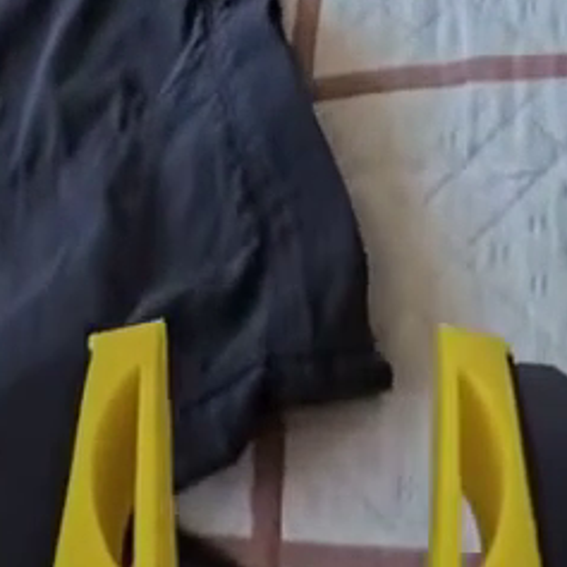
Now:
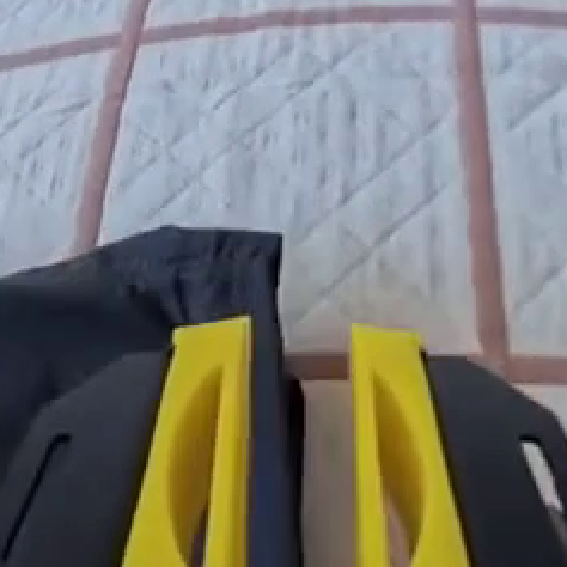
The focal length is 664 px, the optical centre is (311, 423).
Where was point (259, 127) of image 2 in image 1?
[483, 236]
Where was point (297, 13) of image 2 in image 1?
[515, 59]
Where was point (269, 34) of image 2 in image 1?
[481, 92]
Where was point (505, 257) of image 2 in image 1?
out of view
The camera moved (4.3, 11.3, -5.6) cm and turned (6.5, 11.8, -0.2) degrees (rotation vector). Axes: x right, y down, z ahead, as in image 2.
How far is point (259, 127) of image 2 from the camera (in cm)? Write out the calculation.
In image 1: (483, 236)
Lens distortion: too large to triangulate
Depth by eye ≈ 34.2 cm
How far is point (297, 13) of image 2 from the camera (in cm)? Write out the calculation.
In image 1: (515, 59)
Lens distortion: too large to triangulate
Depth by eye ≈ 35.9 cm
